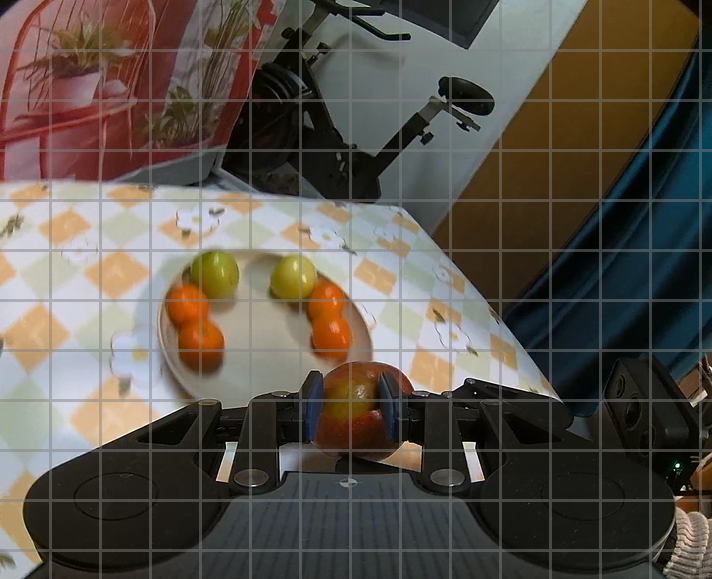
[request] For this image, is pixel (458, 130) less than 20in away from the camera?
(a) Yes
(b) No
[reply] (b) No
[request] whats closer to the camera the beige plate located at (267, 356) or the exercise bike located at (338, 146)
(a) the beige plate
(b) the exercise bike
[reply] (a) the beige plate
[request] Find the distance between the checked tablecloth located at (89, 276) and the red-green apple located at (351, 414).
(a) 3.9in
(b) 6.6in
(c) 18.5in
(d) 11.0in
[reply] (d) 11.0in
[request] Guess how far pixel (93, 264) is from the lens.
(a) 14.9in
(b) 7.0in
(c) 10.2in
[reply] (c) 10.2in
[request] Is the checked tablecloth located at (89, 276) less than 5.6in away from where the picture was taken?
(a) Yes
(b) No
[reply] (b) No
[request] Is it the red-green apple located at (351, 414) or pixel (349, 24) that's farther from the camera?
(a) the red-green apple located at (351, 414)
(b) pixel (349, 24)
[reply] (b) pixel (349, 24)
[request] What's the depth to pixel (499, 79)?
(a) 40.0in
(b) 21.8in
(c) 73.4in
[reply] (a) 40.0in
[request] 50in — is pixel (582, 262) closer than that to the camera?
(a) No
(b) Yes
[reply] (b) Yes
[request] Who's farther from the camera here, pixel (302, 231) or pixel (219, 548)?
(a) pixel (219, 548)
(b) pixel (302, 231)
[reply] (b) pixel (302, 231)
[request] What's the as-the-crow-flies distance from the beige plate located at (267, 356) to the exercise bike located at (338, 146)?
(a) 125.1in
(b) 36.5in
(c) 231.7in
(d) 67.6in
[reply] (b) 36.5in
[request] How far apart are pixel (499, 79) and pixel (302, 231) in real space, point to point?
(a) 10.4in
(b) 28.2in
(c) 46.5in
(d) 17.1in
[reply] (c) 46.5in
